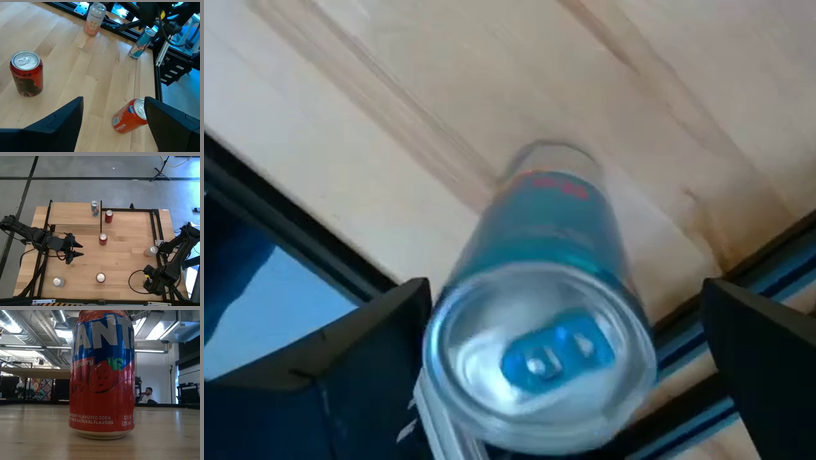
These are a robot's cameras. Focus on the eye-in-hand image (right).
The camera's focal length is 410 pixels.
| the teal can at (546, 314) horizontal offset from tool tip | 0.7 cm to the left. |
